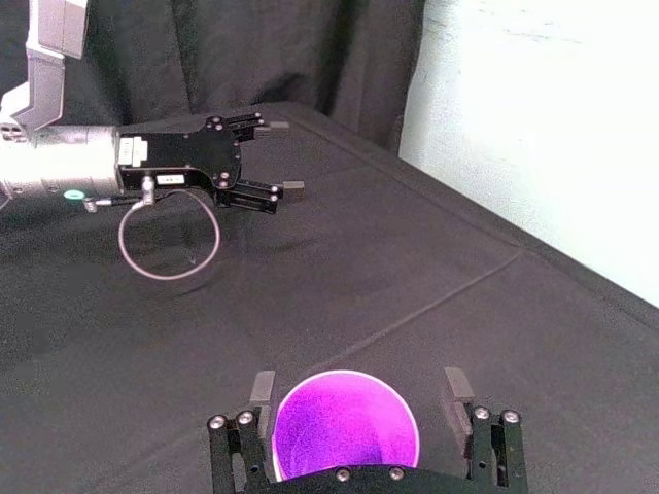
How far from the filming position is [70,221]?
0.47m

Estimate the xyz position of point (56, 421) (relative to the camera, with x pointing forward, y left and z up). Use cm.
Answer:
(28.1, 19.4, -11.8)

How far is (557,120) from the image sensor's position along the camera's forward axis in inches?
26.56

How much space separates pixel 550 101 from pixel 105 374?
73.9cm

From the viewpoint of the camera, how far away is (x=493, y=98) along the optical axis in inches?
30.02

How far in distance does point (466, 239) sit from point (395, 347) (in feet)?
0.62

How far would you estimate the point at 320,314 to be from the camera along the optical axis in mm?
372

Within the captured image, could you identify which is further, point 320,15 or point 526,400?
point 320,15

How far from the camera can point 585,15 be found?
0.59 metres

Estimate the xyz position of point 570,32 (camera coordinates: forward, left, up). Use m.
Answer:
(0.617, -0.365, 0.340)

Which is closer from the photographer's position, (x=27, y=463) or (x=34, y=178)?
(x=27, y=463)

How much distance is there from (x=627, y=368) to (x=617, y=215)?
40.2cm

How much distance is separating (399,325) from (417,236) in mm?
144

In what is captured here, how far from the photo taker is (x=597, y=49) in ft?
1.95

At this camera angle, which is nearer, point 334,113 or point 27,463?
point 27,463

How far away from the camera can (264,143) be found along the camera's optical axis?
0.66 meters

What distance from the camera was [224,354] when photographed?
332mm
